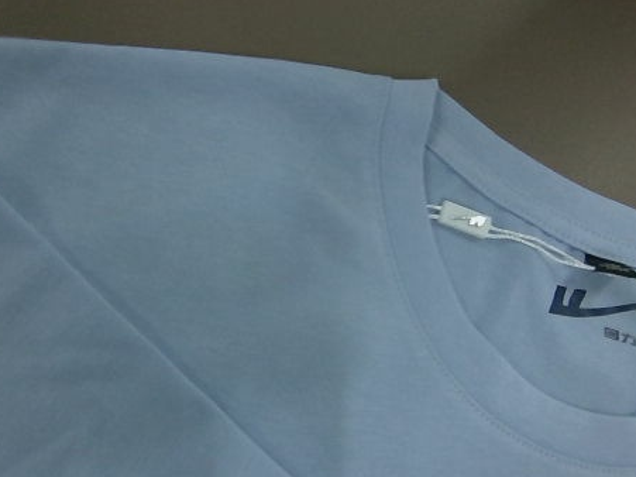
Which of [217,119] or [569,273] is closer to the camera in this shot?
[217,119]

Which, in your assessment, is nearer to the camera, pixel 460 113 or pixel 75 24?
pixel 75 24

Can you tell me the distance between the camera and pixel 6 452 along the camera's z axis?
0.188 metres

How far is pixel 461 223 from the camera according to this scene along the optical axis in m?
0.248

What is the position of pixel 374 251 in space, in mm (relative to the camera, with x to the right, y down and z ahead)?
(20, 5, 236)

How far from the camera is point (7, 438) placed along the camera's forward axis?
0.188 meters

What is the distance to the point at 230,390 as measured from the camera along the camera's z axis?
0.211m

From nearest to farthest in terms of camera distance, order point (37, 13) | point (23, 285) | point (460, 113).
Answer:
point (23, 285), point (37, 13), point (460, 113)

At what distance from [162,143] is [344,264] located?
0.075 meters

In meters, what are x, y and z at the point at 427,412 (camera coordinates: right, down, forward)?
(0.038, 0.061, 0.229)

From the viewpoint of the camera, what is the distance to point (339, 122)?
24.3 centimetres

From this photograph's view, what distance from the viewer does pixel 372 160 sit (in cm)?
24.4

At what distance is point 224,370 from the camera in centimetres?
21.2

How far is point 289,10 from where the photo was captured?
24.9 centimetres

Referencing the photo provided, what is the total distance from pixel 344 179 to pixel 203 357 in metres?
0.081

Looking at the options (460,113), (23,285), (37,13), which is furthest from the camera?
(460,113)

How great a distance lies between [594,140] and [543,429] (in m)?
0.122

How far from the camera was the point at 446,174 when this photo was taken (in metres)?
0.253

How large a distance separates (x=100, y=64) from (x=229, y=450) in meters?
0.134

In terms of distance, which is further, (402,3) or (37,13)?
(402,3)

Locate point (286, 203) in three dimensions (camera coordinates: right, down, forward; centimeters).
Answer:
(-1.1, -1.2, 22.8)

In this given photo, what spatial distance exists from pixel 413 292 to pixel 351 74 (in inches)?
3.36
